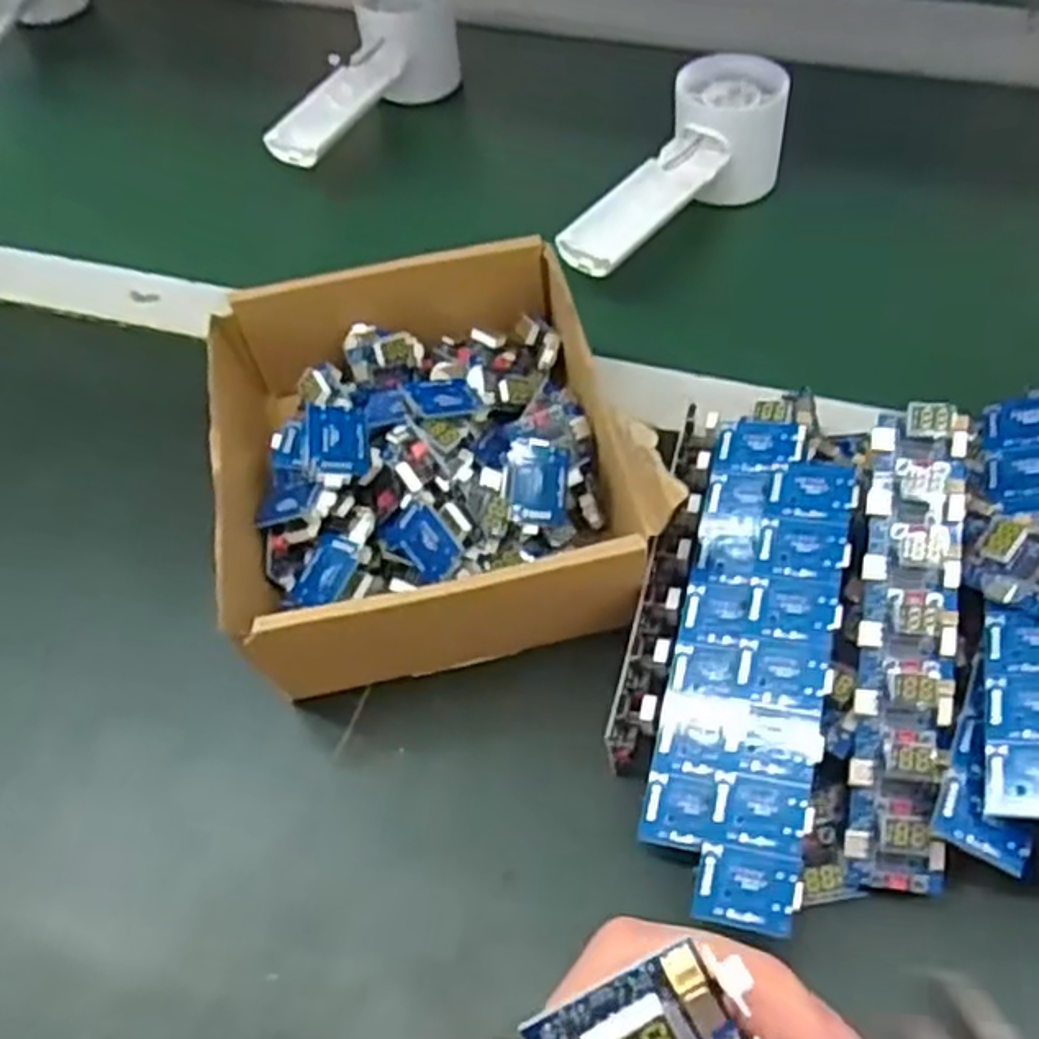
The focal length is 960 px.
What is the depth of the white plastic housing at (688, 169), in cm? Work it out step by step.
Endpoints: (767, 58), (605, 277)
Actual span ≈ 14.0 cm
Apparent span = √((767 − 605)² + (277 − 58)²) = 272 px
Distance = focal length × actual span / apparent span = 960 × 14.0 / 272 = 49.4 cm
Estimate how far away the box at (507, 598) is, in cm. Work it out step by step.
Endpoints: (214, 580), (683, 486)
Actual span ≈ 18.3 cm
Apparent span = √((683 − 214)² + (580 − 486)²) = 478 px
Distance = focal length × actual span / apparent span = 960 × 18.3 / 478 = 36.8 cm
